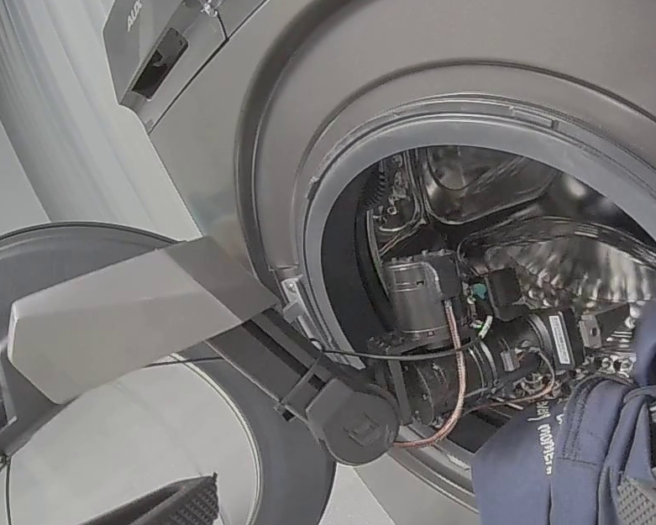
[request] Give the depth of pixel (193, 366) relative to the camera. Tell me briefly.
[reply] Somewhere near 37.7 centimeters.
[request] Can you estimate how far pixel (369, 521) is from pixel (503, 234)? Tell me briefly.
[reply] approx 58.2 centimeters
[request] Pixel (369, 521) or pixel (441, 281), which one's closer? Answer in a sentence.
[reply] Pixel (441, 281) is in front.
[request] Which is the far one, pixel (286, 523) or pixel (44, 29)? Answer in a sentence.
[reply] The farther one is pixel (44, 29).
